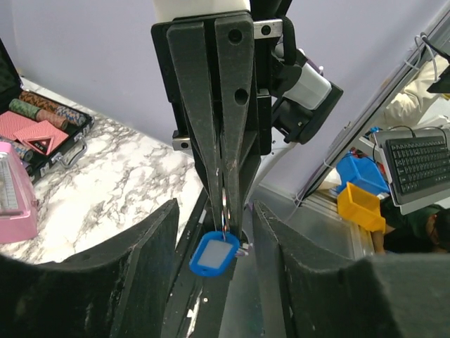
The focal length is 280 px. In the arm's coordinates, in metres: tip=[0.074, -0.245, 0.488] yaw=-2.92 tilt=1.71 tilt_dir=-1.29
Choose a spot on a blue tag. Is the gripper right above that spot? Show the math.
Blue tag: at (213, 256)
Where the gripper would land: (211, 214)
Error right in the image ≈ 0.010 m
Error up in the image ≈ -0.011 m
Image right, in the arm's axes = (cos(yaw), sin(yaw)) = (cos(-2.92), sin(-2.92)) = (-0.976, -0.220)
Image up, in the arm's axes = (-sin(yaw), cos(yaw)) = (0.220, -0.976)
Move = error right * image right + error up * image up = 0.010 * (-0.976, -0.220) + (-0.011) * (0.220, -0.976) = (-0.012, 0.009) m
Target = tip + move = (0.074, -0.245) + (-0.012, 0.009) = (0.062, -0.236) m
Length of the move = sqrt((-0.012)^2 + 0.009^2) = 0.015 m
Lined up (within 0.02 m)? 0.015 < 0.02, so yes
